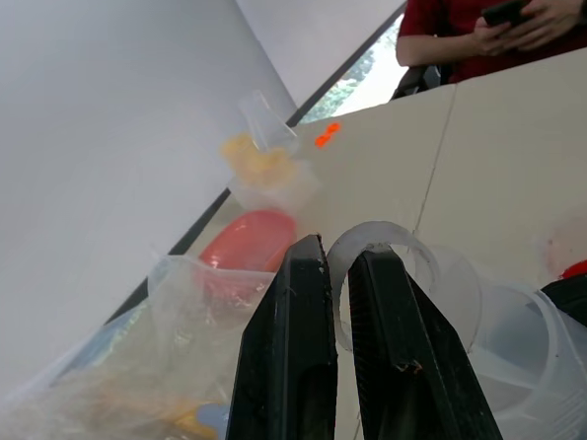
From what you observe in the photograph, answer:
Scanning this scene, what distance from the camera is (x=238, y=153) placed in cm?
57.3

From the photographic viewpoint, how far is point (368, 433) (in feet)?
0.228

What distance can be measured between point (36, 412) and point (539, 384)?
425 millimetres

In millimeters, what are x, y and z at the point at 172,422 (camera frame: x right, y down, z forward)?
(-102, 170, 327)

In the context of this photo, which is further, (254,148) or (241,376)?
(254,148)

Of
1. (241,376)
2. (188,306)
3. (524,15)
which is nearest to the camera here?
(241,376)

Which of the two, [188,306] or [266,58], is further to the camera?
[266,58]

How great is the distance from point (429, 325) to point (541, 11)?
37.71 inches

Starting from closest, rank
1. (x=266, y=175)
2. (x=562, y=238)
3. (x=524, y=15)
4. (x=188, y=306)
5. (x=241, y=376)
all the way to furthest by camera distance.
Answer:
1. (x=241, y=376)
2. (x=562, y=238)
3. (x=188, y=306)
4. (x=266, y=175)
5. (x=524, y=15)

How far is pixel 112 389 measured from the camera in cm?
38.1

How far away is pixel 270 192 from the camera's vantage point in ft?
1.743

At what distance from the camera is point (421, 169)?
0.504 m

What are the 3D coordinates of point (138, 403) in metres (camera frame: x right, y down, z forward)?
(-0.142, 0.169, 0.358)

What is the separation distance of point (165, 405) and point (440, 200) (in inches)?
13.81

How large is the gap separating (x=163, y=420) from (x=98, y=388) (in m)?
0.098

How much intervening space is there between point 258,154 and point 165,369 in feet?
1.038

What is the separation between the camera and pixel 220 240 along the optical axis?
1.748 feet

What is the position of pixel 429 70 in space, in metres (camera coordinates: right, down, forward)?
(0.388, -0.427, 1.098)

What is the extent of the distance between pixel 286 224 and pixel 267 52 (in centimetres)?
67.4

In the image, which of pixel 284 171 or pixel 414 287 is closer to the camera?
pixel 414 287

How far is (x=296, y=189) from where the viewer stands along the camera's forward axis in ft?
1.762

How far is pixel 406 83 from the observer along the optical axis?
1.030 m

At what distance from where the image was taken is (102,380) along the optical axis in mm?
395
